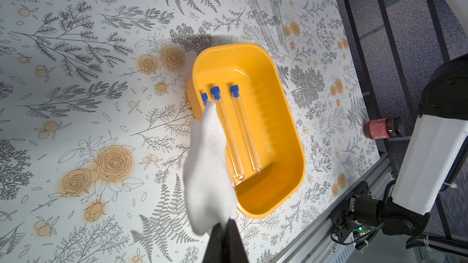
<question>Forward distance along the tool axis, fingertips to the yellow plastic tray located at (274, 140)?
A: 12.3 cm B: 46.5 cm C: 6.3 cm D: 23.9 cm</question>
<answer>D</answer>
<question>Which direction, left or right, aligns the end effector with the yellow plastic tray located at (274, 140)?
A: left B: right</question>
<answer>B</answer>
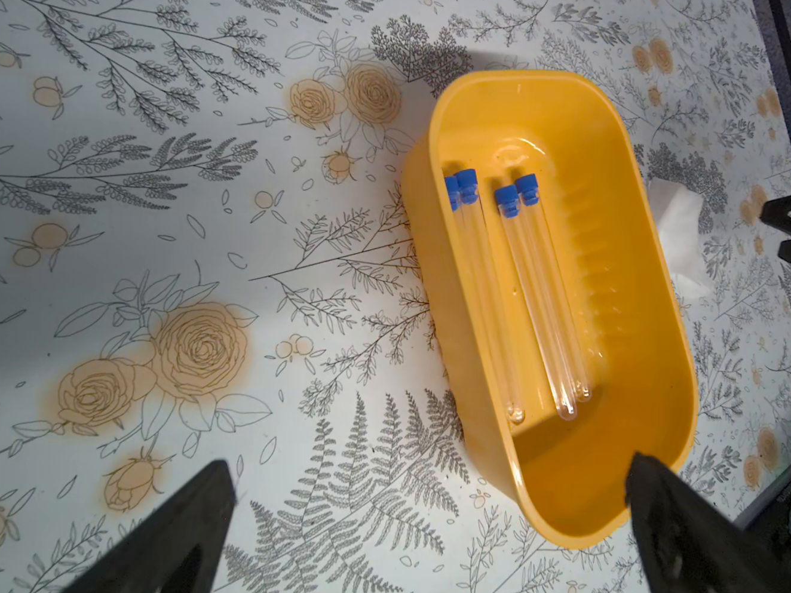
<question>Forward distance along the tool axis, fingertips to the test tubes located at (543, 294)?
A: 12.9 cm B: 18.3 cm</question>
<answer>B</answer>
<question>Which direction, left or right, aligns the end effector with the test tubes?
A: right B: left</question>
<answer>A</answer>
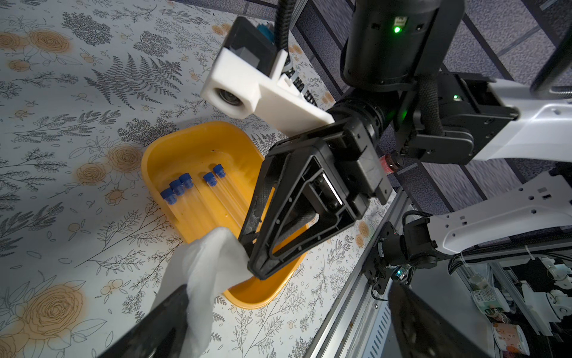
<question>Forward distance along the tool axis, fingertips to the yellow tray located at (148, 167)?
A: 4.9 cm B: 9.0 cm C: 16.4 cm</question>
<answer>C</answer>
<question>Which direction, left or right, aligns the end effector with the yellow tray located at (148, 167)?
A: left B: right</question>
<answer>A</answer>
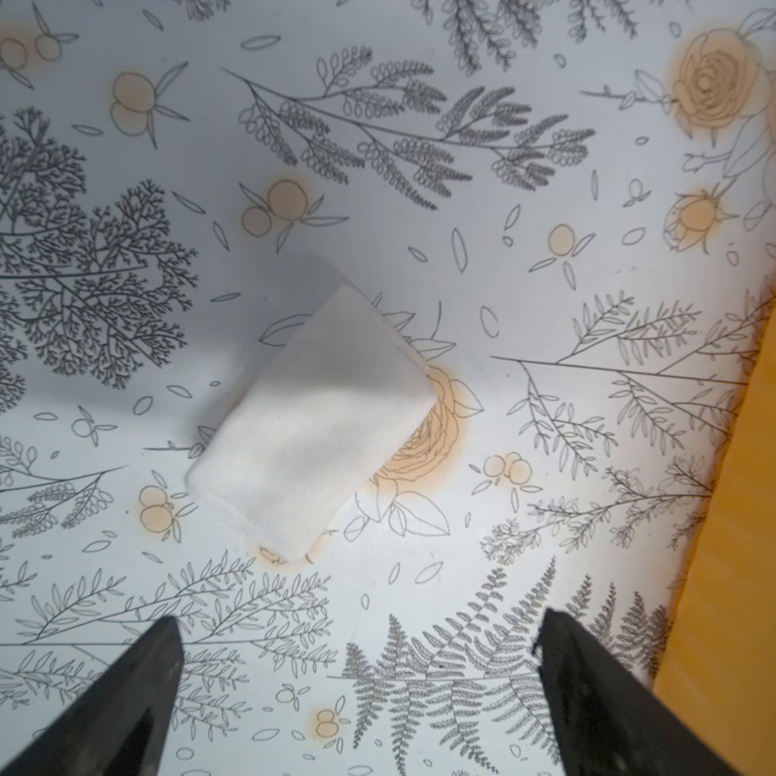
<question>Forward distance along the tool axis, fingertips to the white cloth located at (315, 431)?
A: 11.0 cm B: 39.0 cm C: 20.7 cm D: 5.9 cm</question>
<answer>D</answer>
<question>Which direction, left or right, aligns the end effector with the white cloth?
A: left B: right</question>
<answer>A</answer>
